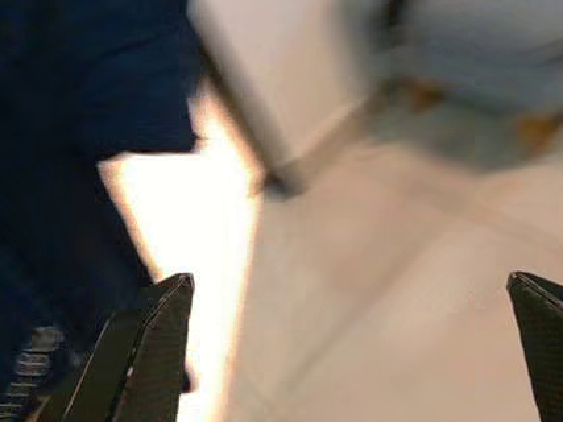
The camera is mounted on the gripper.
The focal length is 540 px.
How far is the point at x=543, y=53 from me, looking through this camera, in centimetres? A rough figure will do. I'd estimate 81 cm.
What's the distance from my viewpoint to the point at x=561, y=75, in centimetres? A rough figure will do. Roughly 86 cm from the viewpoint.
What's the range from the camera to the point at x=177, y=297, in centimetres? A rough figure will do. Approximately 10 cm.
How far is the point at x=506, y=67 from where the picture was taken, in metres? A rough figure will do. It's 0.88 m away.
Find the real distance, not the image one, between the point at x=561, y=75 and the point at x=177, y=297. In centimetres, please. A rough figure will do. Approximately 93 cm.
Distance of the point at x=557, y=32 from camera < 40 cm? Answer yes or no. no
